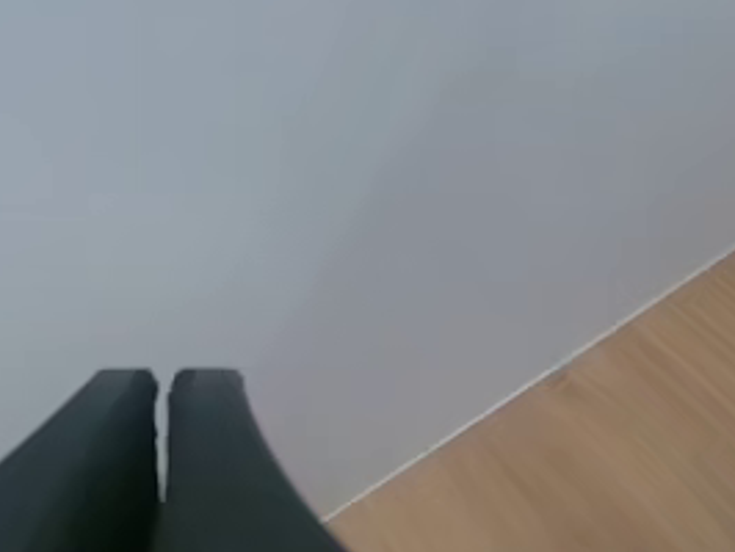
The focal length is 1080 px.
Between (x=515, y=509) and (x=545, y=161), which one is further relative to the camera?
(x=515, y=509)

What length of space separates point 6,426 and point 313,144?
155 mm

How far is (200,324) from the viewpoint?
1.356 feet

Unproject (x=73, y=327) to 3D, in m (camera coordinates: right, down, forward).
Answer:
(-0.105, 0.018, 0.381)

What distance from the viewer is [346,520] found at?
0.55m

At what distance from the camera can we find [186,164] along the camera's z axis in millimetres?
357

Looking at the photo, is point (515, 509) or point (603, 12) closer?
point (603, 12)

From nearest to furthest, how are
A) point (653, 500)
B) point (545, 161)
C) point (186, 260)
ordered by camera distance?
1. point (186, 260)
2. point (545, 161)
3. point (653, 500)

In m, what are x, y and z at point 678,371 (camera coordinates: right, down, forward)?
(0.152, 0.046, 0.553)

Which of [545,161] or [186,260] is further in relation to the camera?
[545,161]

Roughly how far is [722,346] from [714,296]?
29mm

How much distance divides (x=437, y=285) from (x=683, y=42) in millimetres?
145

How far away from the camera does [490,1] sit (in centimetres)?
37.8

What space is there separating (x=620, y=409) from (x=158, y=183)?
0.949 ft

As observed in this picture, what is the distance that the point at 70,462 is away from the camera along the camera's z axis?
3.66 inches

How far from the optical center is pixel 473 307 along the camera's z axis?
1.633 ft

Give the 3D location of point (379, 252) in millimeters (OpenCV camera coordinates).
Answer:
(4, -10, 439)

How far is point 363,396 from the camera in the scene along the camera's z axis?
1.641 ft

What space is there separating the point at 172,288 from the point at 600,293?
239 mm

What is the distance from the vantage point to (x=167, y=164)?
0.35m

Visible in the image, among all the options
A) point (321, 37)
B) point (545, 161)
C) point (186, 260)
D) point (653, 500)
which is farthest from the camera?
point (653, 500)

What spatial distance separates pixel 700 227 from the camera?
0.55 m

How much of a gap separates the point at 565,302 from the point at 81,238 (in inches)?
10.25
